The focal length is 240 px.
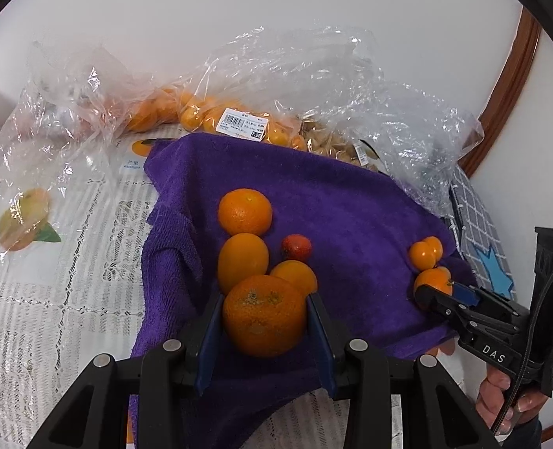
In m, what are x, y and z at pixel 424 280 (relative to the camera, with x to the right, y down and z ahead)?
(0.143, 0.051, 0.196)

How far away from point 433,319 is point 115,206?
31.5 centimetres

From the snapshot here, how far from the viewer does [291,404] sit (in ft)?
0.382

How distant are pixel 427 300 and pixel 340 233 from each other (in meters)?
0.108

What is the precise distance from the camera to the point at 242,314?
0.327ft

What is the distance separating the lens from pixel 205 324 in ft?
0.287

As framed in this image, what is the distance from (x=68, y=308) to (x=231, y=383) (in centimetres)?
11.2

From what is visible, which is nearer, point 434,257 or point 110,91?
point 110,91

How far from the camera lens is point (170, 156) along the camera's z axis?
0.621ft

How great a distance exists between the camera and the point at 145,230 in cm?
16.2

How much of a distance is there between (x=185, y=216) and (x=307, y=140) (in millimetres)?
234

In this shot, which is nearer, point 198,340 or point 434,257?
point 198,340

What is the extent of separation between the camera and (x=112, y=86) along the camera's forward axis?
6.98 inches

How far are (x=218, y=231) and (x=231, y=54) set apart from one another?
247 millimetres

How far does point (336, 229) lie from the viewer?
235 millimetres

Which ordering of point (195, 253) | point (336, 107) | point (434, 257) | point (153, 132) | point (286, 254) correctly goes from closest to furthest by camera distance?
1. point (195, 253)
2. point (286, 254)
3. point (434, 257)
4. point (153, 132)
5. point (336, 107)

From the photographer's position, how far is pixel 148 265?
0.370ft

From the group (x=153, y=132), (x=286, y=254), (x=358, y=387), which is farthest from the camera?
(x=153, y=132)

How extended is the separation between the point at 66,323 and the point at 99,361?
7.6 centimetres

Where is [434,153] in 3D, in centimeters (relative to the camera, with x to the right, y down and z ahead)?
(24.8, -11.4, 30.8)

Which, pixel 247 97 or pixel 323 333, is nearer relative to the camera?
pixel 323 333

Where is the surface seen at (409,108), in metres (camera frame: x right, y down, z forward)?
(0.195, -0.171, 0.286)

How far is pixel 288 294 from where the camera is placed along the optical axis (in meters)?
0.108
